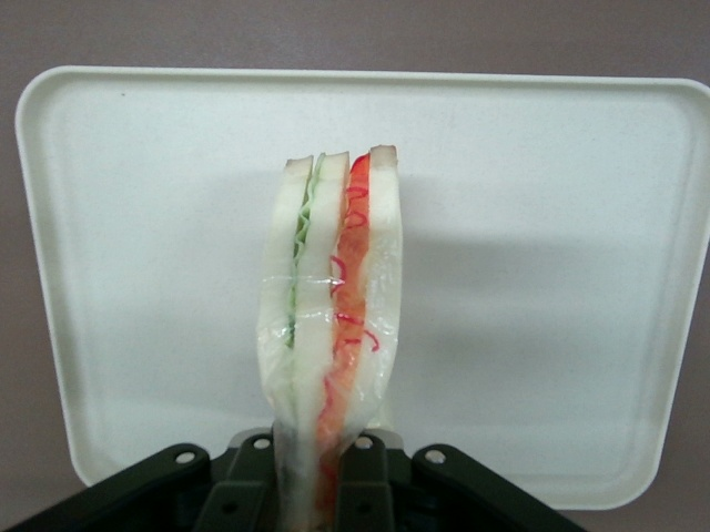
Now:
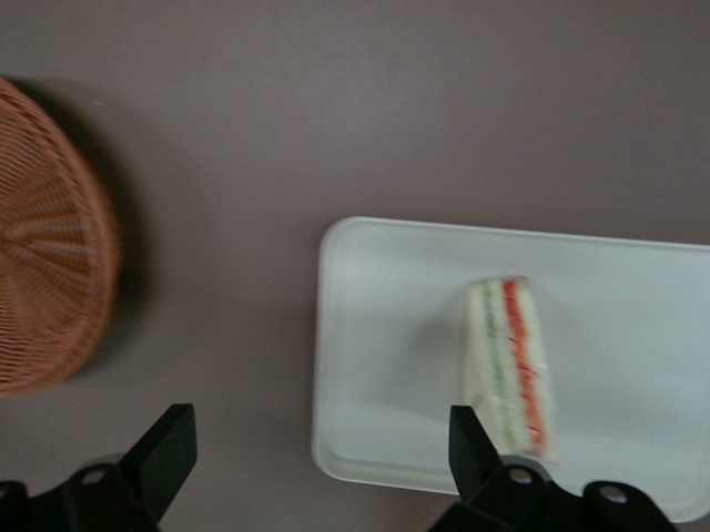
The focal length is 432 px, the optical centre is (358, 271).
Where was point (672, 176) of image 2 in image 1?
out of view
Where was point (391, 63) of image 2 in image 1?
out of view
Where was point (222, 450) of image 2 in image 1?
out of view
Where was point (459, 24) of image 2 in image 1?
out of view
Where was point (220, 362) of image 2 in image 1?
out of view
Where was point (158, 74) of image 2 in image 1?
out of view
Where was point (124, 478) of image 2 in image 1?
on the gripper
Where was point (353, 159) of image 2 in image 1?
out of view
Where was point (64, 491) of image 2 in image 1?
on the gripper
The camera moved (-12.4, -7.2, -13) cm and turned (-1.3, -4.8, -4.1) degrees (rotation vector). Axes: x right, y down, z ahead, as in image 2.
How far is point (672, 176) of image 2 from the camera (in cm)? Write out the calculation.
Match in image 1: out of view, so can't triangulate
Depth ≈ 33.6 cm
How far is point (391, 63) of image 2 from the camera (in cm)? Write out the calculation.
Match in image 1: out of view, so can't triangulate
Depth ≈ 33.7 cm
